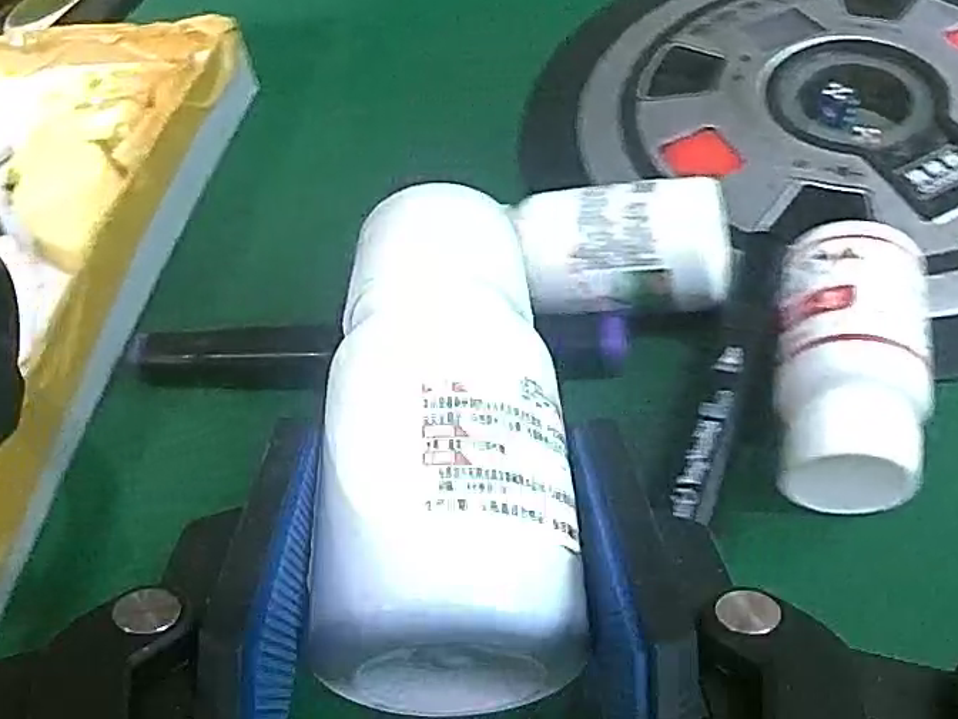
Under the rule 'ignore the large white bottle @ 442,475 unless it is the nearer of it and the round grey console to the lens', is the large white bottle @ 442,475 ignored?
No.

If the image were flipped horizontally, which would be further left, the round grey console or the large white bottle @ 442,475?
The round grey console.

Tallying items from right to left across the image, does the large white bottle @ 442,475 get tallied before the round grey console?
No.

